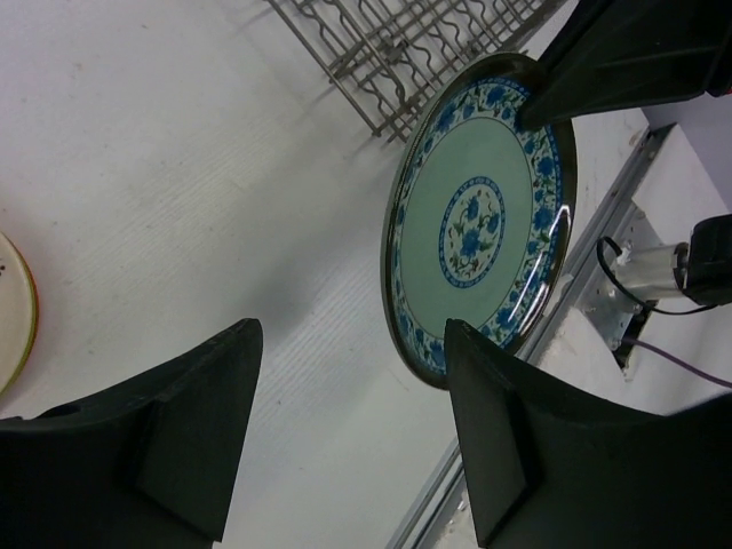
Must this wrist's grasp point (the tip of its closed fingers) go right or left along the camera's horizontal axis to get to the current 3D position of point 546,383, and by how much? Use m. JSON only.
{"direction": "right", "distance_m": 0.042}

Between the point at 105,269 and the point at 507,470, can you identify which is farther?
the point at 105,269

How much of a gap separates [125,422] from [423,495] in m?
0.398

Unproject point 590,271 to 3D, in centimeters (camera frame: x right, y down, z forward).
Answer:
(27.4, -1.1, 54.9)

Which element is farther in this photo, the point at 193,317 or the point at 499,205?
the point at 193,317

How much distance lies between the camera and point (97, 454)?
6.0 centimetres

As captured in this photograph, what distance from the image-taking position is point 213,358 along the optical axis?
106 millimetres

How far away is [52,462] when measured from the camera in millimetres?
52

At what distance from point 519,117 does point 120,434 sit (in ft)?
0.671

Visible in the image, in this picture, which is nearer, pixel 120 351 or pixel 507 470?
pixel 507 470

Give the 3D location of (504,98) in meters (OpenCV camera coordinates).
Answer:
(0.059, -0.079, 0.194)

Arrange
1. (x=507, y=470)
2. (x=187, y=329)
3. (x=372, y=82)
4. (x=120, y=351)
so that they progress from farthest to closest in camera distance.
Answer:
(x=372, y=82) > (x=187, y=329) > (x=120, y=351) > (x=507, y=470)

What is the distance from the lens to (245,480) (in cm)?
33.7

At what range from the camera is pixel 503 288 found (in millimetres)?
241

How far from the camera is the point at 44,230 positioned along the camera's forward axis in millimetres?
290

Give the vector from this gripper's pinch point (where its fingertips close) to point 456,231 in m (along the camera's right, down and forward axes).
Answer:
(0.046, -0.039, 0.054)

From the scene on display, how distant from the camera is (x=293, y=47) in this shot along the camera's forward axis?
0.391m

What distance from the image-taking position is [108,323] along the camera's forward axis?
30.2cm

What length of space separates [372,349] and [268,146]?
195 millimetres

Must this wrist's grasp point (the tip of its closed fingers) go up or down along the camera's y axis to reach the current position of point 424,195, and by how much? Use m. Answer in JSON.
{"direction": "up", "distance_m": 0.051}

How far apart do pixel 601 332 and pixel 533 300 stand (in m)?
0.358

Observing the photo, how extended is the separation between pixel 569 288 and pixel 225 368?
1.669ft

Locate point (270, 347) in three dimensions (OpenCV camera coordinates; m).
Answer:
(-0.079, 0.053, 0.356)

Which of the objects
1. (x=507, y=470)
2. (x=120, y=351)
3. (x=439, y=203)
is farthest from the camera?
(x=120, y=351)

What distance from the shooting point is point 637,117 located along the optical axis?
2.141ft

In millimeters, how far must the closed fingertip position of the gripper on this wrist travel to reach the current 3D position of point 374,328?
256

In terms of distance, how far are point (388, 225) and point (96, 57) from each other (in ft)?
0.955
